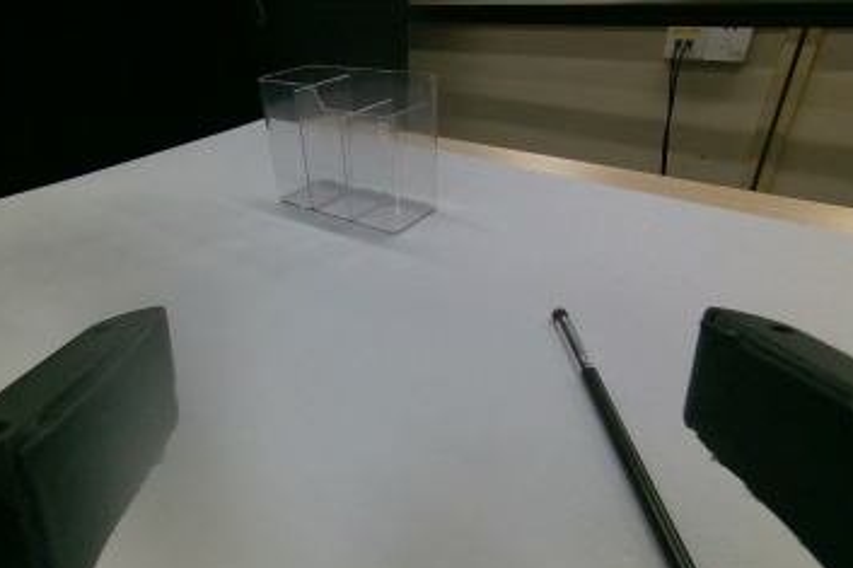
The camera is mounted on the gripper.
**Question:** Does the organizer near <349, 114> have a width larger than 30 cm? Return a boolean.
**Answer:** False

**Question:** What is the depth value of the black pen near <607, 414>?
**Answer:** 21.6 cm

